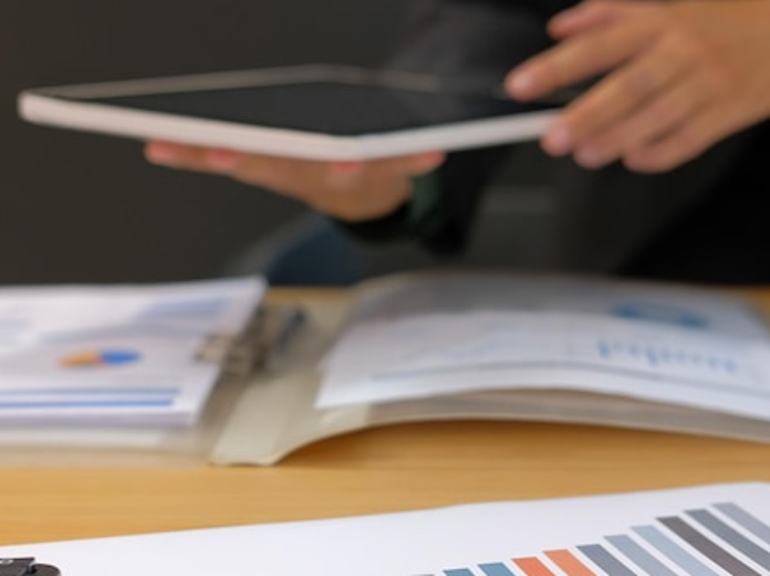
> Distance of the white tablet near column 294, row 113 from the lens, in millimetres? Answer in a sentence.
In camera coordinates, the white tablet near column 294, row 113 has a depth of 932 mm.
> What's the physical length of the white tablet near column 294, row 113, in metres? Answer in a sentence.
The overall length of the white tablet near column 294, row 113 works out to 0.240 m.
